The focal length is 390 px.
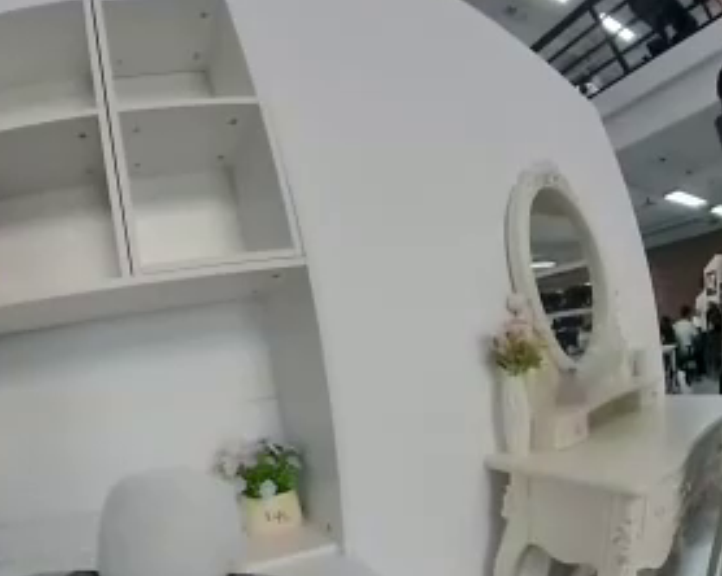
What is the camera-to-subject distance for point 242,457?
0.688 meters

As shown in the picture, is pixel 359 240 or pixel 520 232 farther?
pixel 520 232

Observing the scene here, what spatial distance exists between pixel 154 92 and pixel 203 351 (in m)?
0.658

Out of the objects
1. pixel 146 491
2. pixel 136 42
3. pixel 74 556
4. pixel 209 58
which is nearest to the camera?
pixel 146 491

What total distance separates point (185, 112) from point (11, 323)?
1.647 ft

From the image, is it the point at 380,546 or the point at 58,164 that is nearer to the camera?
the point at 58,164

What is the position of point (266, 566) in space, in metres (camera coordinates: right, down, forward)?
(-0.119, 0.457, 0.545)

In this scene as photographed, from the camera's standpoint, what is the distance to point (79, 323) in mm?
654

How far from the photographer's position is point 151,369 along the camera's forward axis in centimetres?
71.2

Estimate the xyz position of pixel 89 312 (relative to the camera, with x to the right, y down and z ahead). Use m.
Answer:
(-0.473, 0.025, 0.595)

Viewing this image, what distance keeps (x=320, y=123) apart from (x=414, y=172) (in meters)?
0.295

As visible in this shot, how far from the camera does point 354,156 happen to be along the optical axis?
1.109 meters

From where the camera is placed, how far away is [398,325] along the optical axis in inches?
41.72

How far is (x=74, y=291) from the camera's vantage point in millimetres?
472

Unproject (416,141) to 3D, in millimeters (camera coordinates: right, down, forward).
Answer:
(177, -424, 1250)

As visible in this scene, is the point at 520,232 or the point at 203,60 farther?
the point at 520,232

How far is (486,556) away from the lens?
1.113 meters

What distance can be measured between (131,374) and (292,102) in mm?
811

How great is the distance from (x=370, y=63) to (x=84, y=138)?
0.919m

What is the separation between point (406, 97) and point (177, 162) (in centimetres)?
77.4

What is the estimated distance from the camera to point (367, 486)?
3.035 feet

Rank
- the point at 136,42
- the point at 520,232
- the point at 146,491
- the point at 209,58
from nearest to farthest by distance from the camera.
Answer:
the point at 146,491 < the point at 136,42 < the point at 209,58 < the point at 520,232

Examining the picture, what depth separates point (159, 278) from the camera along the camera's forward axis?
1.783 ft
